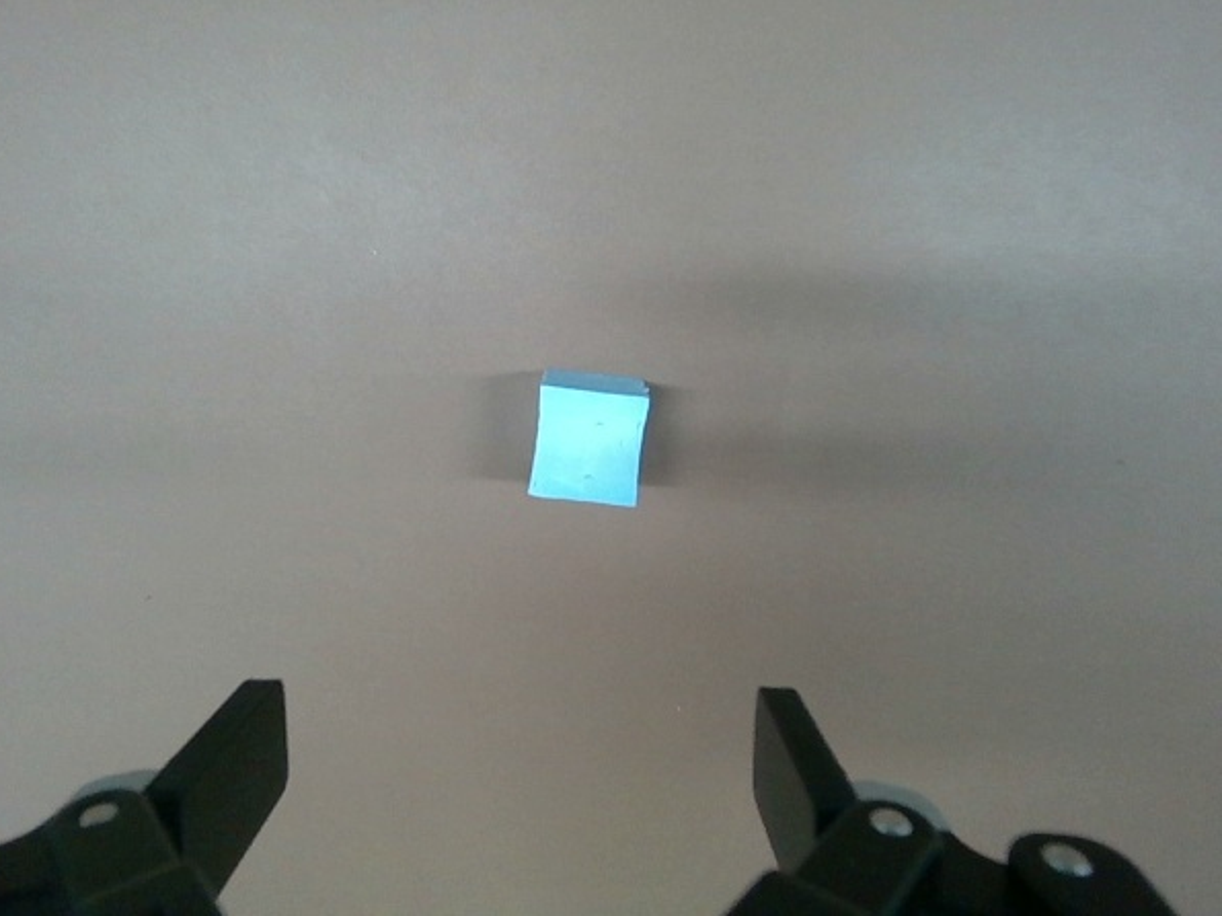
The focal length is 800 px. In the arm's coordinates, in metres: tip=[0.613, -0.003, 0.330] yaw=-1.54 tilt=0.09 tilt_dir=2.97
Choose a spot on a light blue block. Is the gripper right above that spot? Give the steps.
Light blue block: at (590, 413)
Where the gripper would land: (561, 457)
Error right in the picture ≈ 0.016 m
Error up in the picture ≈ 0.024 m
Picture right, in the arm's axes = (cos(yaw), sin(yaw)) = (cos(-1.54), sin(-1.54)) = (0.031, -1.000)
Picture up, in the arm's axes = (-sin(yaw), cos(yaw)) = (1.000, 0.031)
Move = error right × picture right + error up × picture up = 0.016 × (0.031, -1.000) + 0.024 × (1.000, 0.031) = (0.024, -0.015) m
Target = tip + move = (0.613, -0.003) + (0.024, -0.015) = (0.637, -0.018) m
Distance to move = √(0.024² + (-0.015)²) = 0.028 m
Lined up (within 0.02 m)? 0.028 ≥ 0.02, so no
